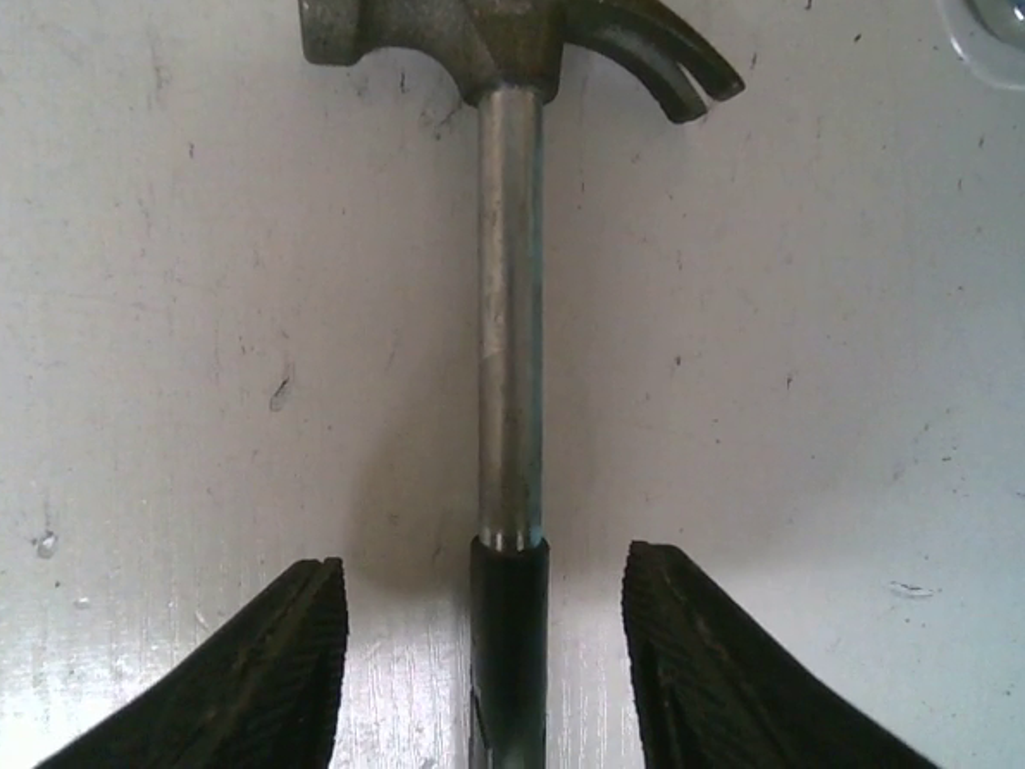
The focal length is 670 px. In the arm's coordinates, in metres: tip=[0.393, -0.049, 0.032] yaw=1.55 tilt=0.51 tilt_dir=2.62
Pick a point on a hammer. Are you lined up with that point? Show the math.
Hammer: pixel (495, 9)
Where the gripper would land: (465, 569)
Offset right in the picture: about 0.002 m
Offset up in the picture: about 0.080 m
Picture right, in the arm's axes = (cos(yaw), sin(yaw)) = (cos(1.55), sin(1.55)) = (0.021, 1.000)
Picture up, in the arm's axes = (-sin(yaw), cos(yaw)) = (-1.000, 0.021)
Move = offset right * picture right + offset up * picture up = 0.002 * (0.021, 1.000) + 0.080 * (-1.000, 0.021) = (-0.080, 0.004) m
New position = tip + move = (0.393, -0.049) + (-0.080, 0.004) = (0.313, -0.045) m
Length of the move = sqrt((-0.080)^2 + 0.004^2) = 0.080 m
Lined up (within 0.02 m)? 0.080 >= 0.02, so no
